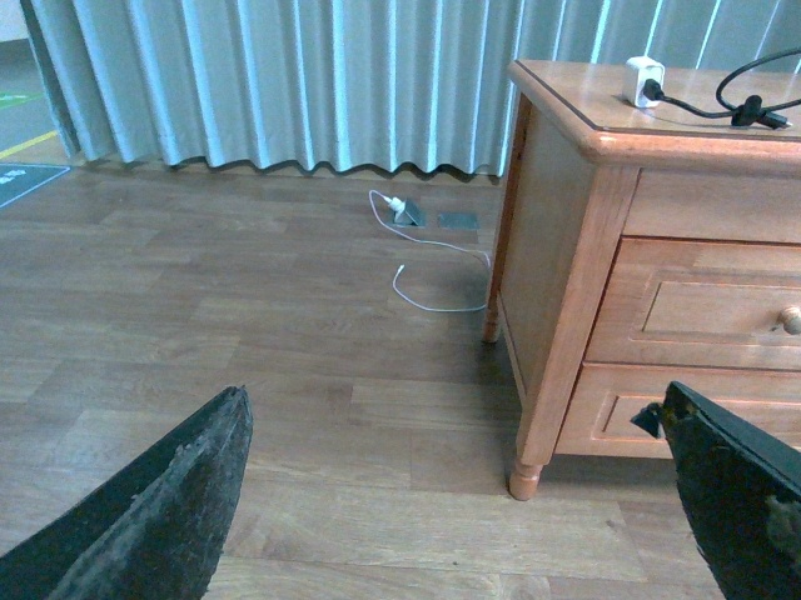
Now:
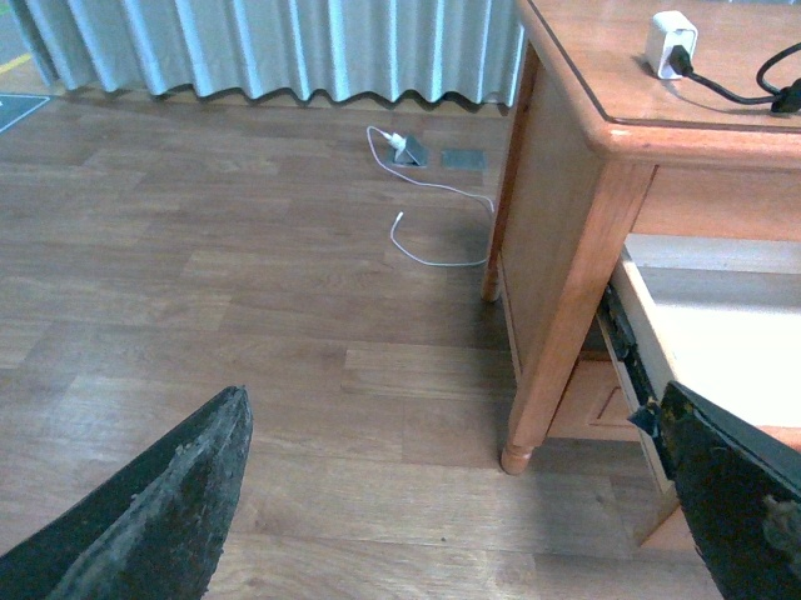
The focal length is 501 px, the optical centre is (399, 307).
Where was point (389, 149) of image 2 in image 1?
[389, 212]
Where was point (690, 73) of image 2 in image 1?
[661, 96]
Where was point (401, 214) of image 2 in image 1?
[402, 267]
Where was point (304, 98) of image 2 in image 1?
[309, 168]
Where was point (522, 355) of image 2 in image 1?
[526, 375]
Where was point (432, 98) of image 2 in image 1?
[428, 169]
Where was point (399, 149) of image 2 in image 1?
[399, 211]
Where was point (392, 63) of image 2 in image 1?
[391, 137]
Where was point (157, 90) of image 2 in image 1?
[171, 161]
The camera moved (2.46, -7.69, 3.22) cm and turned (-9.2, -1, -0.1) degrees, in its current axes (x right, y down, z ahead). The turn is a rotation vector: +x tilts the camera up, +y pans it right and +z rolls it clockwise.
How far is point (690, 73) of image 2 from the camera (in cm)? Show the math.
In image 1: (661, 96)
Lens distortion: small
Corrected for the turn = (661, 96) rotated by (9.2, 1, 0.1) degrees = (696, -9)
Shift in y = -9 − 73 = -82 px
Pixels from centre = -9 − 307 = -316 px
Depth = (focal length × move down − pixels from centre × move ahead) ÷ shift = (501 × (-7.69) − (-316) × 3.22) ÷ (-82) = (-3852.69 − (-1017.52)) ÷ (-82) = -2835.17 ÷ (-82) = 34.6 cm
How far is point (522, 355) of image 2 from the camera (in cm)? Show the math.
In image 1: (526, 375)
Lens distortion: small
Corrected for the turn = (526, 375) rotated by (9.2, 1, 0.1) degrees = (534, 294)
Shift in y = 294 − 355 = -61 px
Pixels from centre = 294 − 307 = -13 px
Depth = (focal length × move down − pixels from centre × move ahead) ÷ shift = (501 × (-7.69) − (-13) × 3.22) ÷ (-61) = (-3852.69 − (-41.86)) ÷ (-61) = -3810.83 ÷ (-61) = 62.5 cm
